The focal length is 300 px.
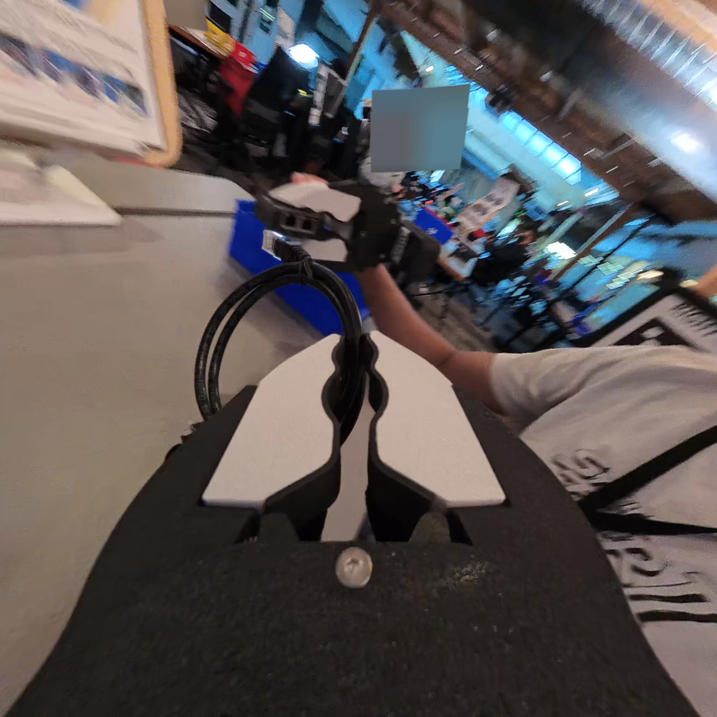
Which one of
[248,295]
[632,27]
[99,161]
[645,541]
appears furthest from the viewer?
[632,27]

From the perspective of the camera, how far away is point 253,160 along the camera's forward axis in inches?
124.68

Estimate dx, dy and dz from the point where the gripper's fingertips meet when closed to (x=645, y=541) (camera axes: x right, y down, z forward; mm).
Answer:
(239, 162, 107)

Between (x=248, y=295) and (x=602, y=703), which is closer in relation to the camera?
(x=602, y=703)

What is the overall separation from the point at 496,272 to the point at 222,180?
154.55 inches

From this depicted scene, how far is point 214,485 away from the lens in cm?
6.5

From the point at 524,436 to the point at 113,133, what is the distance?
25.57 inches

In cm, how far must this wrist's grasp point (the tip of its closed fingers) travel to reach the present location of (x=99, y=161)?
73.0

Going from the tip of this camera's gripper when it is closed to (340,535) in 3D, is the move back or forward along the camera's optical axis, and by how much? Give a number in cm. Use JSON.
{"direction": "forward", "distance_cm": 17.7}

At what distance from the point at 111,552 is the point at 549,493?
8.6 centimetres

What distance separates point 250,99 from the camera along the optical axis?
2.256 metres

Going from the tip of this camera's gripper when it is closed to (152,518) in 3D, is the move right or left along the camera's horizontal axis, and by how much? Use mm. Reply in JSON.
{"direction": "left", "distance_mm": 39}

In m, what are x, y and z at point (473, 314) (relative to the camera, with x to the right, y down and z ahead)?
(1.616, -0.612, 4.233)

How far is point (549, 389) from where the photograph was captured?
42.1 cm

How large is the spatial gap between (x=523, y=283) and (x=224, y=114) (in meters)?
4.189

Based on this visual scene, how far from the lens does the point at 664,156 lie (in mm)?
3082

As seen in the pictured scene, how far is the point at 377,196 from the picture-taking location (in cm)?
32.6

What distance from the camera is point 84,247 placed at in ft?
1.315

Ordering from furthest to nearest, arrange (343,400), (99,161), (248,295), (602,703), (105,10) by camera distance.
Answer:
(99,161), (105,10), (248,295), (343,400), (602,703)

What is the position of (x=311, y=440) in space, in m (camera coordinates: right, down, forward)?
(-0.012, 0.021, 0.076)

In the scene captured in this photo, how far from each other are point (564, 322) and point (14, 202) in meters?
3.438

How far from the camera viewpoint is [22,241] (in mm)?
356

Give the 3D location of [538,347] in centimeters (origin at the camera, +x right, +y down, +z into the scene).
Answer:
(205.5, -13.0, 343.1)

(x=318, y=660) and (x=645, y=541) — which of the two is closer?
(x=318, y=660)

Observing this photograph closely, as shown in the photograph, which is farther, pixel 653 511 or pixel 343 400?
pixel 653 511

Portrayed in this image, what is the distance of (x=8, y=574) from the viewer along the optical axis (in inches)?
7.35

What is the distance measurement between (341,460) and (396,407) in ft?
1.078
